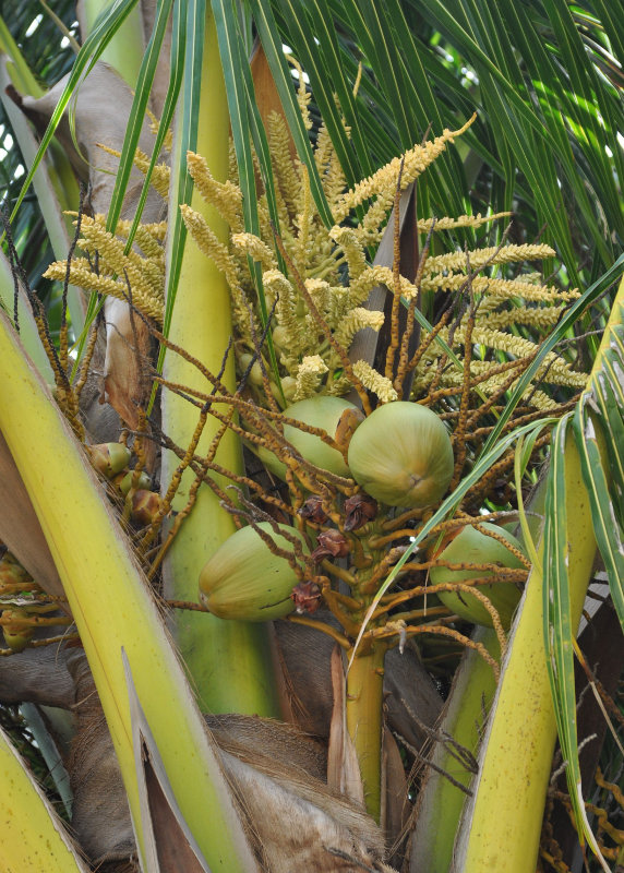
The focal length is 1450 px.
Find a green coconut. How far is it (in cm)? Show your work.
Location: (250, 576)
Endpoints: (212, 612), (299, 531)
Size in the image = √((299 − 212)² + (612 − 531)²) = 119 px
Physical size ≈ 18.1 cm
Distance from the camera = focal length × physical size / size in the image = 1450 × 18.1 / 119 = 220.5 cm
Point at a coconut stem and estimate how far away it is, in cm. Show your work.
Location: (367, 719)
Endpoints: (373, 643), (375, 820)
Size in the image = √((375 − 373)² + (820 − 643)²) = 177 px
Physical size ≈ 27.8 cm
Distance from the camera = focal length × physical size / size in the image = 1450 × 27.8 / 177 = 227.7 cm
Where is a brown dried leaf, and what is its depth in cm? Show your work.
Location: (343, 740)
Endpoints: (334, 646), (347, 797)
Size in the image = √((347 − 334)² + (797 − 646)²) = 152 px
Physical size ≈ 23.5 cm
Distance from the camera = focal length × physical size / size in the image = 1450 × 23.5 / 152 = 224.2 cm
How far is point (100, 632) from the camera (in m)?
2.096
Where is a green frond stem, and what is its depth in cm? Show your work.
Location: (206, 526)
Endpoints: (206, 19), (217, 712)
Size in the image = √((217 − 206)² + (712 − 19)²) = 693 px
Physical size ≈ 116.6 cm
Distance from the camera = focal length × physical size / size in the image = 1450 × 116.6 / 693 = 244.0 cm
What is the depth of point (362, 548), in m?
2.264
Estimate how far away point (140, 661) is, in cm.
208.5
